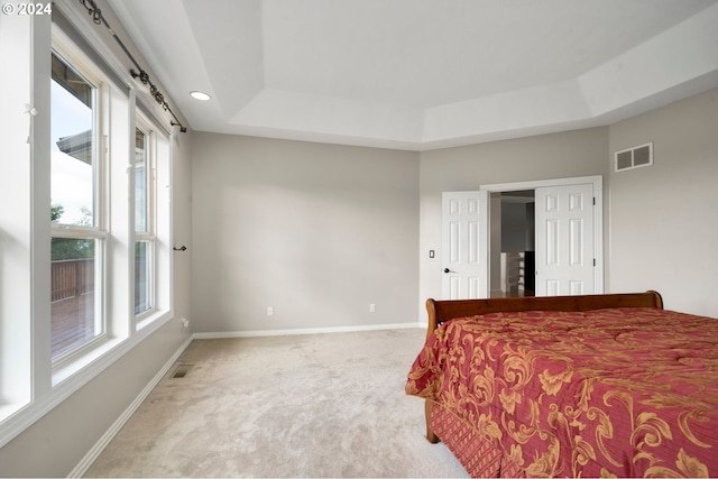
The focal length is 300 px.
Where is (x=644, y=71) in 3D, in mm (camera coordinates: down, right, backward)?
(-1553, 2636, -2762)

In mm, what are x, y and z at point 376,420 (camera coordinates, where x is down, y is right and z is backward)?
(1237, 119, -2049)

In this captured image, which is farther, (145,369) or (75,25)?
(145,369)

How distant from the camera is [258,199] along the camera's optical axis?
12.9 feet

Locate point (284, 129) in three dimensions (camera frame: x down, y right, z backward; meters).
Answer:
(-1.34, -0.91, -3.65)

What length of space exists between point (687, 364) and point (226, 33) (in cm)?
320

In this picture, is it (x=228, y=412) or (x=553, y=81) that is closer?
(x=228, y=412)

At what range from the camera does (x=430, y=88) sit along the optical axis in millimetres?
3418

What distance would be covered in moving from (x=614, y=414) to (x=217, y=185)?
409 cm

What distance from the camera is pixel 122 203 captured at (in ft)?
6.81

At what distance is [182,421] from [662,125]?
5.02 meters

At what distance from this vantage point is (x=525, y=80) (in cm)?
325

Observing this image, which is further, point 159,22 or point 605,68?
point 605,68

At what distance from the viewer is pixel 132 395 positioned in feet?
6.98

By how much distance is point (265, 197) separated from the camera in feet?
13.0

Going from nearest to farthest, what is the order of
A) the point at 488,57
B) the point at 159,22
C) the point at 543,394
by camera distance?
the point at 543,394, the point at 159,22, the point at 488,57

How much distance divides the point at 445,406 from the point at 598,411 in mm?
832

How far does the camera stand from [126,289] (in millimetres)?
2088

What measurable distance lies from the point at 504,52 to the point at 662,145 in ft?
6.37

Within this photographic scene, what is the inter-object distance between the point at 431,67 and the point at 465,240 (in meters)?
2.17

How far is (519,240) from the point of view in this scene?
28.0 feet

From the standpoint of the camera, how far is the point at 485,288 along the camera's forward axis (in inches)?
157

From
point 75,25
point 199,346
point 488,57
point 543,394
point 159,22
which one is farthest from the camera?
point 199,346
